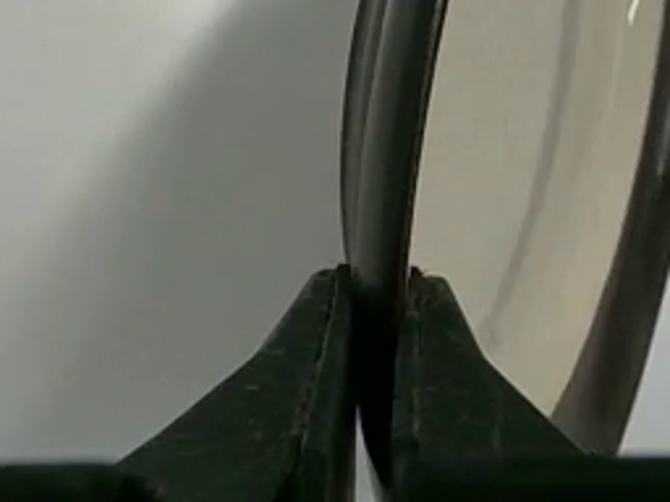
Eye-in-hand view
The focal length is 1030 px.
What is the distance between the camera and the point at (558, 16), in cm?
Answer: 19.4 centimeters.
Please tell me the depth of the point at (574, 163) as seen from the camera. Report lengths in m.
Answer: 0.212 meters.
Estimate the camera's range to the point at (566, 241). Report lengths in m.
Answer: 0.217 meters.
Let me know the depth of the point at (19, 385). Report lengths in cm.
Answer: 35.3 centimeters.
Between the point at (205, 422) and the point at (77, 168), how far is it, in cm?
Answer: 26.7 centimeters.
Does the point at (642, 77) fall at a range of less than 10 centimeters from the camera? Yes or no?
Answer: No.
